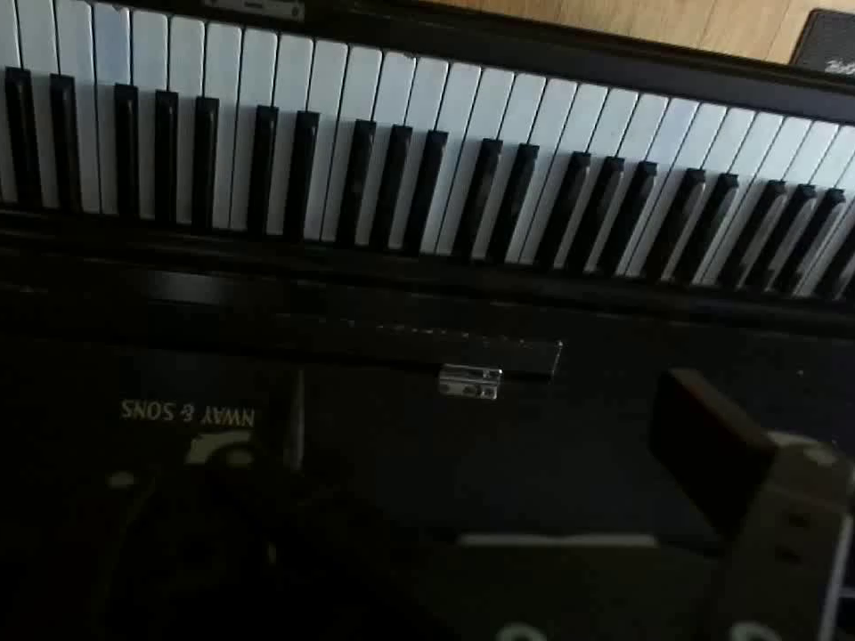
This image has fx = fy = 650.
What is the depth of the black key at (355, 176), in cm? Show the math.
True span ≈ 9.7 cm
Edges: (343, 246), (365, 121)
Span in pixels = √((365 − 343)² + (246 − 121)²) = 127 px
Depth = focal length × true span / span in pixels = 650 × 9.7 / 127 = 49.6 cm
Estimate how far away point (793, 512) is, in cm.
9.3
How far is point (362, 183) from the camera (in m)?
0.481
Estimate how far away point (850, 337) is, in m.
0.570
